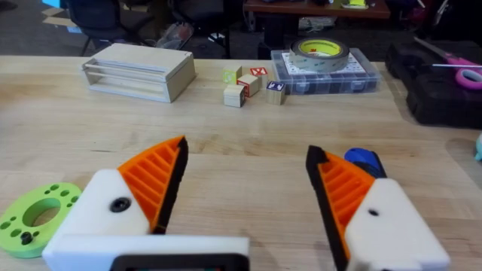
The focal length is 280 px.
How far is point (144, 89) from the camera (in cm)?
52.5
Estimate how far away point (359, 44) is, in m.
2.74
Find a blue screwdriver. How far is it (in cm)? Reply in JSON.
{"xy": [364, 162], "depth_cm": 34.0}
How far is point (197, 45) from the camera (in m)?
2.90
